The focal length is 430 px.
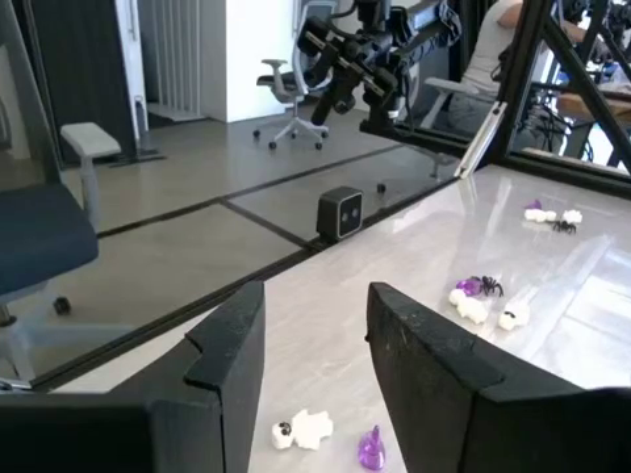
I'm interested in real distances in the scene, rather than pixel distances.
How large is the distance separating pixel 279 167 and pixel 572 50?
2682 mm

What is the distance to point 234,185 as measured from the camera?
9.260ft

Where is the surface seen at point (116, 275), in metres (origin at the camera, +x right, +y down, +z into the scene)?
(-0.851, 0.166, 1.768)

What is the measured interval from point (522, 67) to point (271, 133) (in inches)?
139.91

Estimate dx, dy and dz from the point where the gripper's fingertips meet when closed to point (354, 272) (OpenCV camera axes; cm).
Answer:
(3.3, 1.6, 30.1)

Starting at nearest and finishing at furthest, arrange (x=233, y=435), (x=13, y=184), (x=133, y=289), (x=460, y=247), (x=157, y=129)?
(x=233, y=435) → (x=460, y=247) → (x=13, y=184) → (x=133, y=289) → (x=157, y=129)

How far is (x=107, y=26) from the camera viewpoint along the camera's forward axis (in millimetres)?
2263

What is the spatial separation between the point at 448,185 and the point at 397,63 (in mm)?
329

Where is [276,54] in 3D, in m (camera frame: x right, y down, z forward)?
(-0.427, -1.971, 4.602)

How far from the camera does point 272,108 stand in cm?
488.5

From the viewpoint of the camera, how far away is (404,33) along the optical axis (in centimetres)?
85.6

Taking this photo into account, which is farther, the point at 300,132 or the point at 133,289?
the point at 300,132

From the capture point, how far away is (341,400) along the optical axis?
0.261 m

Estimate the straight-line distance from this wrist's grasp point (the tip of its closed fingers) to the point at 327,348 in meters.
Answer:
0.200

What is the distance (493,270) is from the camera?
1.454 ft

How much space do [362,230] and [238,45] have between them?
4.320 meters

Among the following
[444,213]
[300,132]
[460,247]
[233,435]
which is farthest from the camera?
[300,132]

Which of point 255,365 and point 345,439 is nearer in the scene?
point 255,365

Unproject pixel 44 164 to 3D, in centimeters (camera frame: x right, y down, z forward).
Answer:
(-72.5, -19.1, 108.8)

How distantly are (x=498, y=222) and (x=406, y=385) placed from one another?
1.694 ft

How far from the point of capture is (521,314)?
35.9cm

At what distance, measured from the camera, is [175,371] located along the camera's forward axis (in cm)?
6.2

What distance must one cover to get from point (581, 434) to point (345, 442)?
0.701ft

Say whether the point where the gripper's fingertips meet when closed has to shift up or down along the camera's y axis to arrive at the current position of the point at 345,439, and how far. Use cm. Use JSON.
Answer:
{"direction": "down", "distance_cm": 9.4}

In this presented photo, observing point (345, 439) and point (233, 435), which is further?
point (345, 439)

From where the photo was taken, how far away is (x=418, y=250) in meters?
0.468

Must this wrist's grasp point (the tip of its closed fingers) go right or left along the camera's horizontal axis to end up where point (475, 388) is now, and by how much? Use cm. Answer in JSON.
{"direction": "right", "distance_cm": 2.0}
